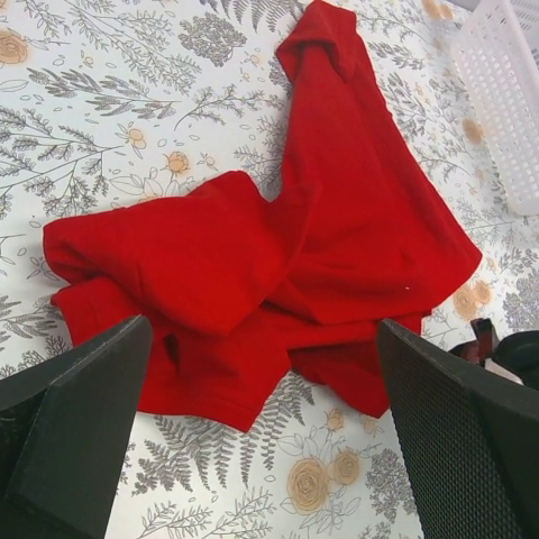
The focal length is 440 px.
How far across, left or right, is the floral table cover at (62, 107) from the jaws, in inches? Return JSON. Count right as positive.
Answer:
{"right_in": -5.8}
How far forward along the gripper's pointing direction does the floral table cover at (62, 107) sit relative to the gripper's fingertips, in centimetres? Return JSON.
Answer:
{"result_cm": 21.5}
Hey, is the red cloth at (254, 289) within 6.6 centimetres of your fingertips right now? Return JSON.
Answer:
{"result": false}
